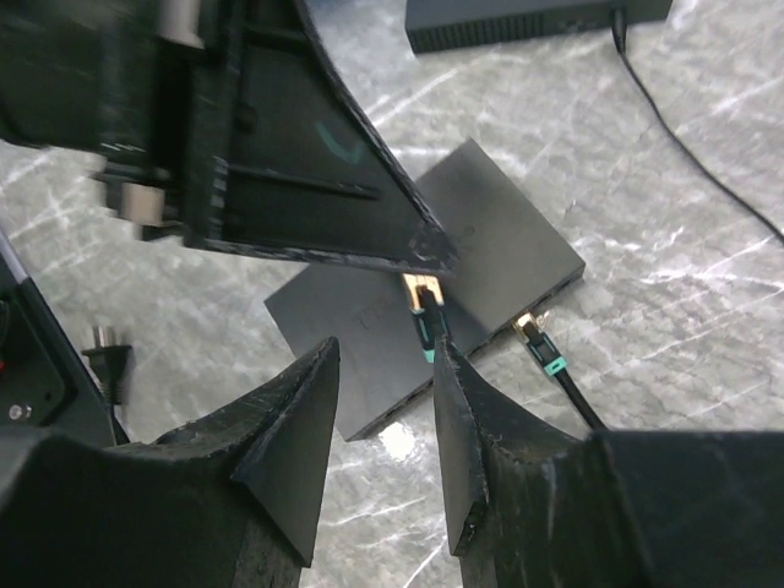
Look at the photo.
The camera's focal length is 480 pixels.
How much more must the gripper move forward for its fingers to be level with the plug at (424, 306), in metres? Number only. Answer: 0.025
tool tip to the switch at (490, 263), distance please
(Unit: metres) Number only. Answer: 0.127
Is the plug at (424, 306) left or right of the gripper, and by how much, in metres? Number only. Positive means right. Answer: 0.013
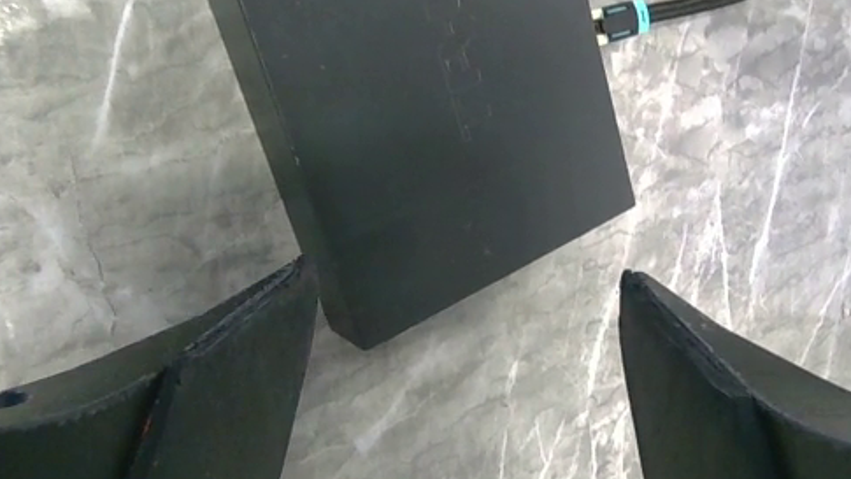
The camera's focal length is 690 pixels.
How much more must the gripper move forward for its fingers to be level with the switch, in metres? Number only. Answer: 0.061
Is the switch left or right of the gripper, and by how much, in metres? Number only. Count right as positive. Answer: -0.015
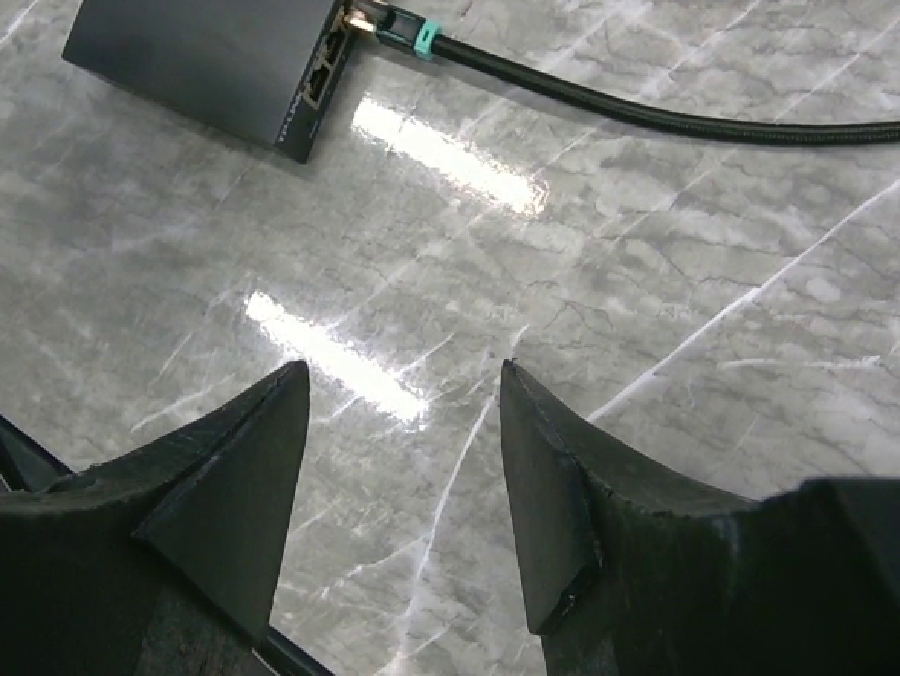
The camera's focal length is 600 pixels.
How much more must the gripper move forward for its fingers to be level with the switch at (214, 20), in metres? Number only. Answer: 0.133
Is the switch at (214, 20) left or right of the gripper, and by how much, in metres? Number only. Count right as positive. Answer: -0.070
